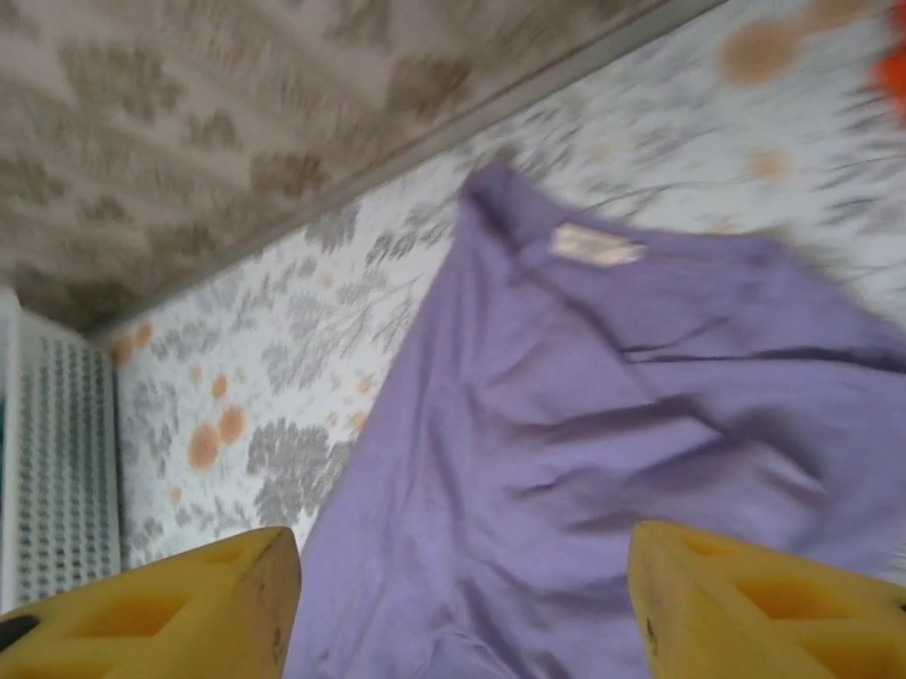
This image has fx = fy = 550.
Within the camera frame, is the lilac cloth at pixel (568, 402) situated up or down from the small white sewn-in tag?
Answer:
Down.
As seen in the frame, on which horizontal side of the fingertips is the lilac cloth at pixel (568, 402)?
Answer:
Right.
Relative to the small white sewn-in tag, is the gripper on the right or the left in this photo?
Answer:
Left.
